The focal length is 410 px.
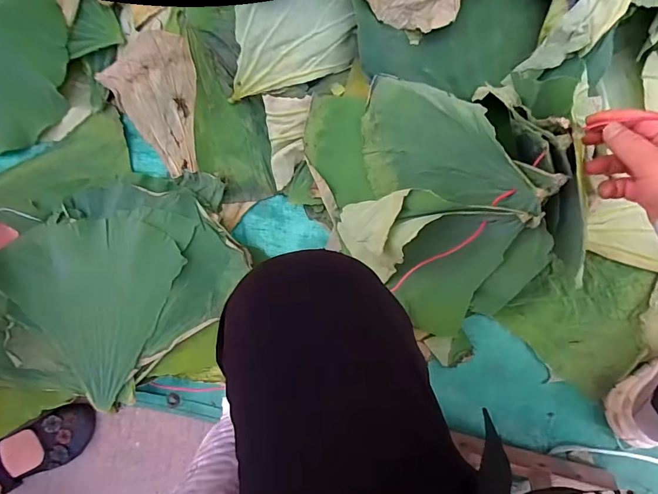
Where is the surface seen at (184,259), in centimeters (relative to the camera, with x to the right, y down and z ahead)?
(-21.6, 1.8, 61.2)

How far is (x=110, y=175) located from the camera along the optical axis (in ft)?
2.286

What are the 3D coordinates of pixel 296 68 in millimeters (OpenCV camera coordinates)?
(-47, -253, 583)

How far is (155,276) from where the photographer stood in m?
0.610

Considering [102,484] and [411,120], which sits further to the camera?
[102,484]

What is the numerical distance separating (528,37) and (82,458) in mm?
958

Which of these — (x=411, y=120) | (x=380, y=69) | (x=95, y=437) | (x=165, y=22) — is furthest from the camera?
(x=95, y=437)

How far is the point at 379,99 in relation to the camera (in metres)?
0.550

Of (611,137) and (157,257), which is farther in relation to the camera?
(157,257)

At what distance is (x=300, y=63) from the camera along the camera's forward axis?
0.580 m

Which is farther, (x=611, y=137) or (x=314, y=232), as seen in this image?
(x=314, y=232)

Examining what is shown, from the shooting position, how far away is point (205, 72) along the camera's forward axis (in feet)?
2.036

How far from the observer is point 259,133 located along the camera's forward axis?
65.9 centimetres

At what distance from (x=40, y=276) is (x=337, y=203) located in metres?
0.482

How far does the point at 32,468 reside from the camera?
680 mm

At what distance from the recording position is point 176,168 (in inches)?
27.11

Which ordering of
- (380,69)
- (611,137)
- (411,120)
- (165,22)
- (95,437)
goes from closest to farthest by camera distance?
(611,137) → (411,120) → (380,69) → (165,22) → (95,437)

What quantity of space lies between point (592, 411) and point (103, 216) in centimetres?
79.4

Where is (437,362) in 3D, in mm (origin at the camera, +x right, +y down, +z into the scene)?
(162, 171, 613)

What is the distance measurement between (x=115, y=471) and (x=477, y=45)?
888 mm

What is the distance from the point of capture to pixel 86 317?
0.637 metres

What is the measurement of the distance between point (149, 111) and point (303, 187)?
29.0 centimetres

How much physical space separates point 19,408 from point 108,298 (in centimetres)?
25.5
